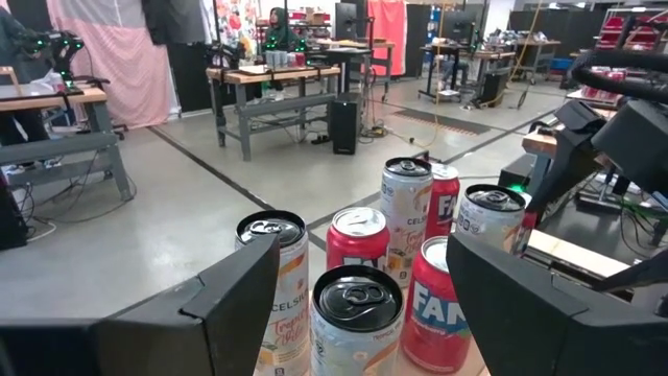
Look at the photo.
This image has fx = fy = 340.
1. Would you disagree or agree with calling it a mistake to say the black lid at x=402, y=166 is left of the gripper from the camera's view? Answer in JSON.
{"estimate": "agree"}
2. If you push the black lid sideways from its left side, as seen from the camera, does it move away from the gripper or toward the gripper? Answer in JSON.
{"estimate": "away from the gripper"}
